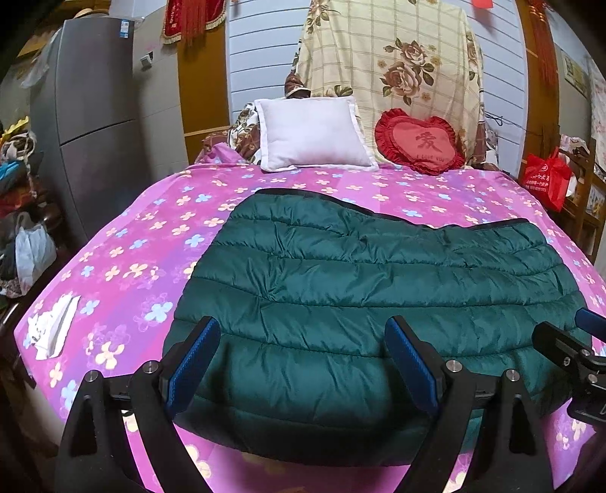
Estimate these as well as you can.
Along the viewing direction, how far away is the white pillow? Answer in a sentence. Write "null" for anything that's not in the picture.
I'd say 729 millimetres.
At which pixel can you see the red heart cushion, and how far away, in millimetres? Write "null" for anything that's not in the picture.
[420, 142], 844 millimetres
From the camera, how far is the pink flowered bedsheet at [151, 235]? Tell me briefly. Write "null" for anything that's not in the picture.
410 millimetres from the camera.
